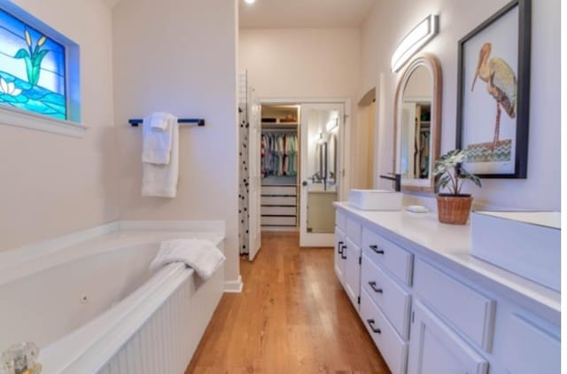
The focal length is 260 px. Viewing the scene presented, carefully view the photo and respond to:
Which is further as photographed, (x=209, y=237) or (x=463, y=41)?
(x=209, y=237)

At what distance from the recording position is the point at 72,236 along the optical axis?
5.87 ft

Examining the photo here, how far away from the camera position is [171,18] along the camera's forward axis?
7.09 feet

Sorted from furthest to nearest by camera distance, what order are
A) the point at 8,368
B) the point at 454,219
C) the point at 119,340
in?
the point at 454,219
the point at 119,340
the point at 8,368

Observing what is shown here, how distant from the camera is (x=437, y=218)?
1.50m

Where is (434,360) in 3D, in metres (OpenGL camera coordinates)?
(0.54, -0.61, -0.91)

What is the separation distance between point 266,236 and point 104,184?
258cm

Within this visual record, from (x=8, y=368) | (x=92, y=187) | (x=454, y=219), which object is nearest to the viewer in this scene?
(x=8, y=368)

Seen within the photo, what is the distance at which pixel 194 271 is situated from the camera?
4.70ft

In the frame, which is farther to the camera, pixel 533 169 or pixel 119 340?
pixel 533 169

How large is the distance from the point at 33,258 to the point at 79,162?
683mm

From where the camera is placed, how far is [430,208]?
5.82 feet

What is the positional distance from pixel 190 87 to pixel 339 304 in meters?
2.18

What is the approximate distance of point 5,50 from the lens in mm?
1449

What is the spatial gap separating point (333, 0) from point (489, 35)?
2062 mm

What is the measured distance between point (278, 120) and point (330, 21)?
1.80 m

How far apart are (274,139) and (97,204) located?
3051mm

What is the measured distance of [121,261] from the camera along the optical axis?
1.80m

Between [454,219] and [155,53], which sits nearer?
[454,219]

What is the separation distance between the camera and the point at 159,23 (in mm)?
2166

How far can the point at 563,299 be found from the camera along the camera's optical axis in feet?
1.26

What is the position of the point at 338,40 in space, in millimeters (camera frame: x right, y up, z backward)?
(718, 1902, -3336)

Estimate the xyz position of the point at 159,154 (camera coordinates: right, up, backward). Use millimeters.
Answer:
(-988, 259, -2057)
